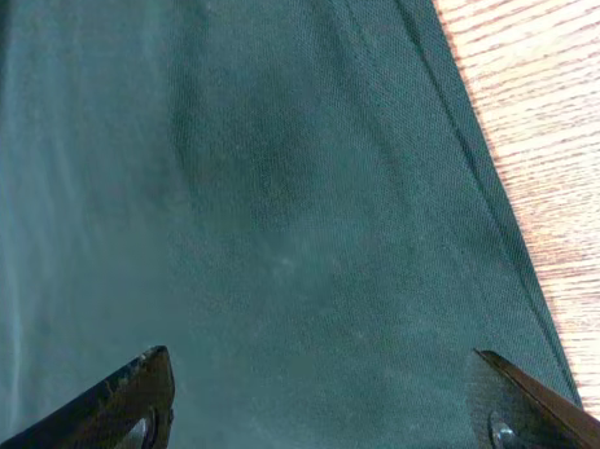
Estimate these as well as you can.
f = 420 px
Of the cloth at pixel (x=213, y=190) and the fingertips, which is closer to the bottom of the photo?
The fingertips
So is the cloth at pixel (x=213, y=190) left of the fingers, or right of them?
Left
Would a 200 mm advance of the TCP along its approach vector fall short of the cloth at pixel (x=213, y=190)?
No
